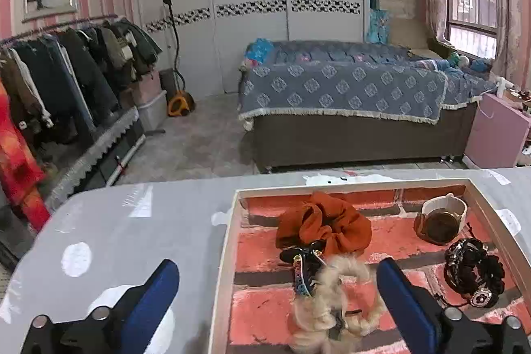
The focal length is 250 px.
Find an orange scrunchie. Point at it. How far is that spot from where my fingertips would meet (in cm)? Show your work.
Where the fingertips would meet: at (275, 258), depth ≈ 13.1 cm
Orange scrunchie: at (329, 218), depth ≈ 26.1 cm
Forward = object depth - fingertip depth = 26.1 - 13.1 = 13.0 cm
Right of the fingertips ≈ 5.7 cm
Down from the fingertips ≈ -0.7 cm
Straight-line distance = √(forward² + right² + down²) = √(13.0² + 5.7² + (-0.7)²) = 14.2 cm
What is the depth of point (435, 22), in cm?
218.7
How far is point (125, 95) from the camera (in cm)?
206.5
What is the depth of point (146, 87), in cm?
224.9
